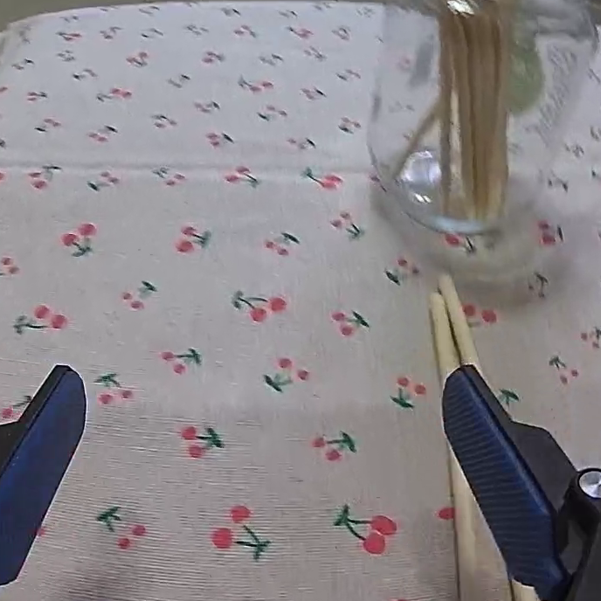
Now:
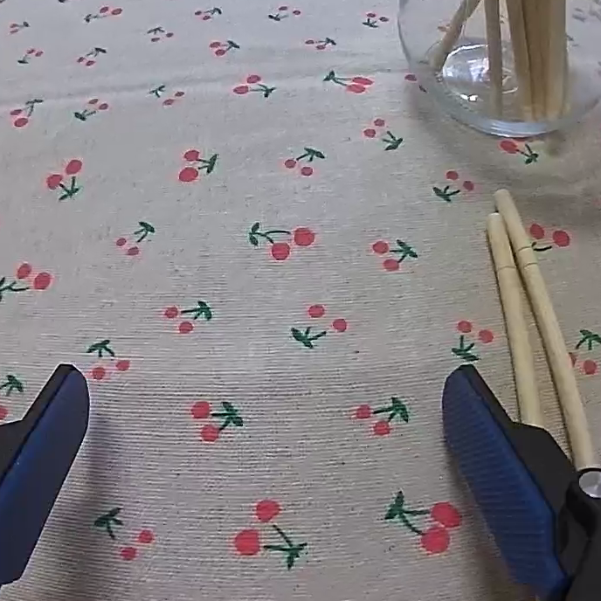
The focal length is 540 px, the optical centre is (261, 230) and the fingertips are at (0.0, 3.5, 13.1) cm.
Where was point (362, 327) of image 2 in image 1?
[321, 377]
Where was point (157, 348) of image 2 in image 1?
[155, 383]
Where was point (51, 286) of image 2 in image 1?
[66, 327]
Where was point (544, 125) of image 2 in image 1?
[484, 223]
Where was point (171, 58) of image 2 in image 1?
[173, 144]
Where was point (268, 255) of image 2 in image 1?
[248, 317]
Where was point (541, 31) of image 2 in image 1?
[486, 145]
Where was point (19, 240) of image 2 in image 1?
[38, 286]
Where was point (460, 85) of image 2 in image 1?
[417, 187]
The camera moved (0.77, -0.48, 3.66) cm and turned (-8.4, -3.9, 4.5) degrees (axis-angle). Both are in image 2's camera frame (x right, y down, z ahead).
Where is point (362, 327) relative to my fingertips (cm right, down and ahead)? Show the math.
Same point in image 1: (321, 377)
Lens distortion: too large to triangulate
Estimated depth ≈ 13.8 cm
Right of the camera = (x - centre x) · depth / focal length = (362 - 261) · 13.8 / 540 = 2.6 cm
Down from the camera = (y - centre y) · depth / focal length = (327 - 230) · 13.8 / 540 = 2.5 cm
From the fingertips = (right, down, depth) - fingertips = (2.6, 2.5, 13.8) - (0.0, 3.5, 13.1) = (2.6, -1.0, 0.7) cm
Is that point where the fingertips would close? maybe
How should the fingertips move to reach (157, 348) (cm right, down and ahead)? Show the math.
Same point in image 1: (155, 383)
Lens distortion: small
Corrected for the turn = (155, 383) rotated by (8.4, 3.9, -4.5) degrees = (204, 305)
Shift in x = 204 - 157 = 47 px
Pixels from centre = 204 - 261 = -57 px
Depth = (focal length · move right - pixels from centre · move ahead) / shift = (540 · 0.77 - (-57) · 3.66) / 47 = (415.8 - (-208.62)) / 47 = 624.42 / 47 = 13.3 cm
Right of the camera = (x - centre x) · depth / focal length = (157 - 261) · 13.3 / 540 = -2.6 cm
Down from the camera = (y - centre y) · depth / focal length = (348 - 230) · 13.3 / 540 = 2.9 cm
From the fingertips = (right, down, depth) - fingertips = (-2.6, 2.9, 13.3) - (0.0, 3.5, 13.1) = (-2.6, -0.6, 0.2) cm
Is that point where the fingertips would close? maybe
